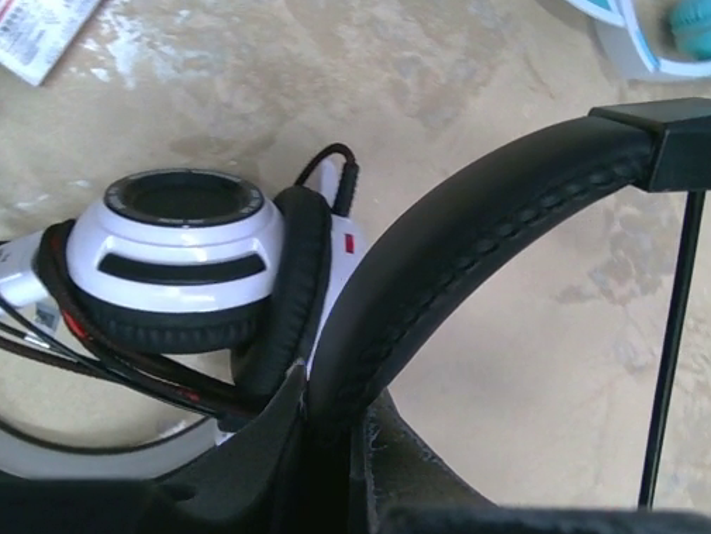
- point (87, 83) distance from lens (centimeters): 29
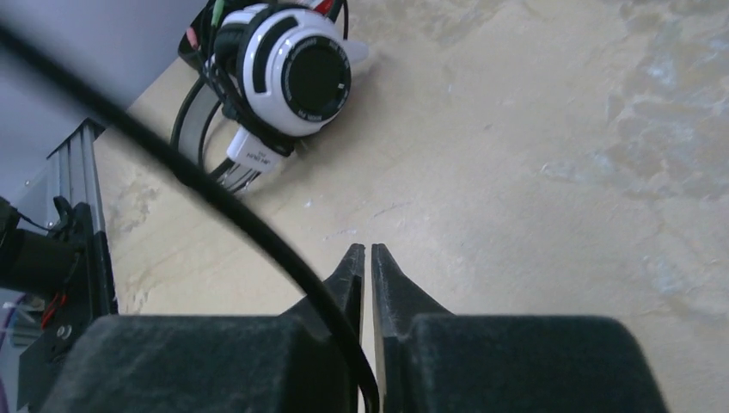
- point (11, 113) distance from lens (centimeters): 54
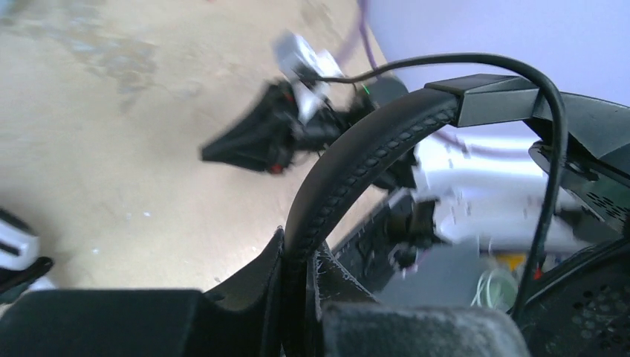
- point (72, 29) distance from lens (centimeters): 41
